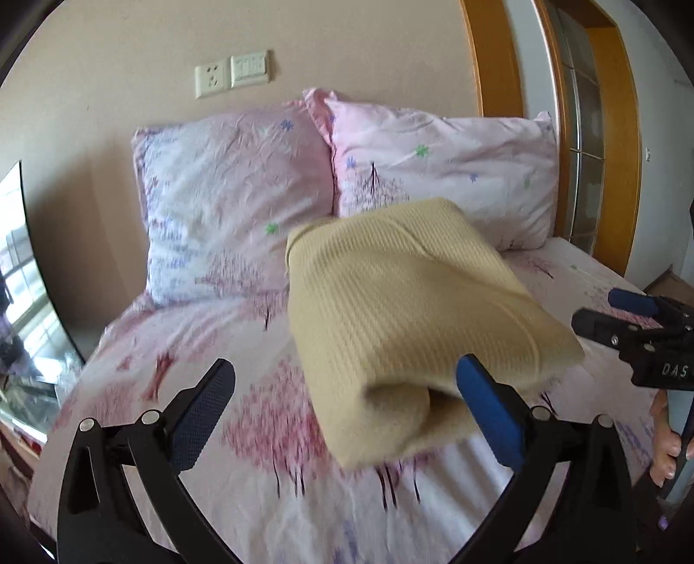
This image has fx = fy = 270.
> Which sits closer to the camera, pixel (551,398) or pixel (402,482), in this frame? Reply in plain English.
Of pixel (551,398) and pixel (402,482), nearest the camera position is pixel (402,482).
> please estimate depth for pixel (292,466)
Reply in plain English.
Pixel (292,466) sits 20.2 cm from the camera.
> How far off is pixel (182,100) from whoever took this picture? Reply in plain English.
Pixel (182,100) is at a depth of 40.8 cm.
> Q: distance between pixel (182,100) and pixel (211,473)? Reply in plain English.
The Euclidean distance from pixel (182,100) to pixel (211,473) measures 66.7 cm.
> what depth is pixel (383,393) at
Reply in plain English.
In camera coordinates, pixel (383,393) has a depth of 14.3 cm.
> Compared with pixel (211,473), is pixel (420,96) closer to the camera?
no
